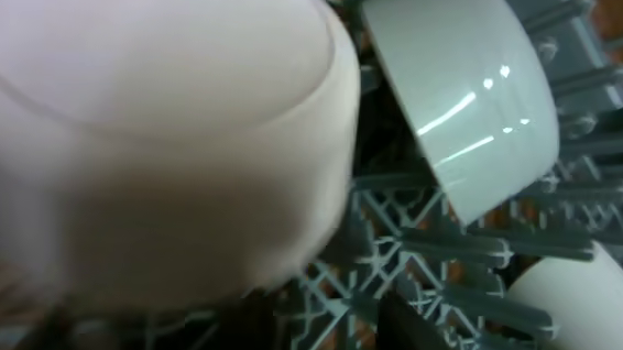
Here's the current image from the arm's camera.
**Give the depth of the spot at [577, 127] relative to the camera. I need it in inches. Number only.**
7.9

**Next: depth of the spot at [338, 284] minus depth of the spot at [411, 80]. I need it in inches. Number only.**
3.6

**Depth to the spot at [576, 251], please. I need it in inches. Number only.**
7.6

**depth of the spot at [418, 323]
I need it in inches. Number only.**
2.8

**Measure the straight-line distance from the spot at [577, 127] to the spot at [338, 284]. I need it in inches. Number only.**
6.6

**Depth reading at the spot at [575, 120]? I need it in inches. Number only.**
7.9

